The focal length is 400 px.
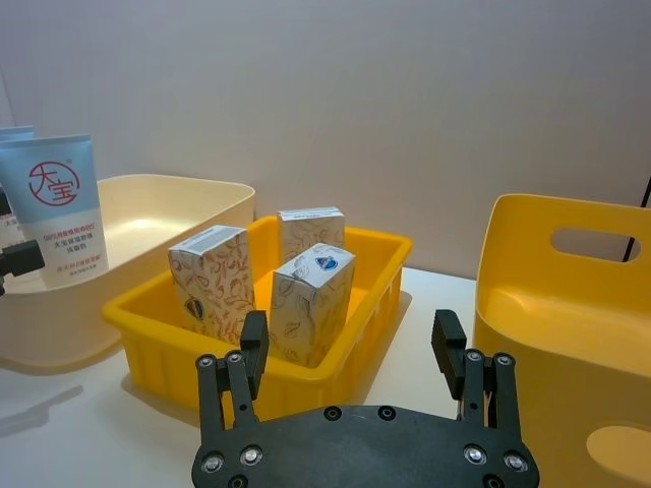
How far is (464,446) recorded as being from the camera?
107mm

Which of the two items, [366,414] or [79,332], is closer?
[366,414]

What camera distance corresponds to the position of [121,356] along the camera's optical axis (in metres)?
0.345

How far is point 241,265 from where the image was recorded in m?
0.344

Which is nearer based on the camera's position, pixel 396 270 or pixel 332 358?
pixel 332 358

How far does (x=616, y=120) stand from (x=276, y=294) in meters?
0.371

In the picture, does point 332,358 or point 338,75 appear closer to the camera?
point 332,358

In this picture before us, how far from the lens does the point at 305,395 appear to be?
23.4cm

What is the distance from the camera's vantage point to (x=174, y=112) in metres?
0.586

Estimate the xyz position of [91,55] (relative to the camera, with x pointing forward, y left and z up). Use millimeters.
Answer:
(610, 364, 291)

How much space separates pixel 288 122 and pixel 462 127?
0.711 ft

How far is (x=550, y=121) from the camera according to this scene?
40.8 cm

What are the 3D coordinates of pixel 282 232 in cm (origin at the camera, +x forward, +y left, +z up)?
(37.6, 4.2, 1.1)

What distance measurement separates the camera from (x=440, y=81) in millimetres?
434

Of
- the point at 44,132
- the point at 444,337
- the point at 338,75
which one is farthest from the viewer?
the point at 44,132

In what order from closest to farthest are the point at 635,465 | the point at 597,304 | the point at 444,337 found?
the point at 444,337
the point at 635,465
the point at 597,304

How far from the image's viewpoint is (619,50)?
1.205 feet

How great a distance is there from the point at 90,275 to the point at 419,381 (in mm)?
309

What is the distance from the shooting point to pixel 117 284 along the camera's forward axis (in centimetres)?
33.4

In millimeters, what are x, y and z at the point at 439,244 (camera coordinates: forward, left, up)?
(500, -141, -1)

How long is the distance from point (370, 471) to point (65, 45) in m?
0.766

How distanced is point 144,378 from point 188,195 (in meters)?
0.370

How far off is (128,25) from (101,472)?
22.42 inches
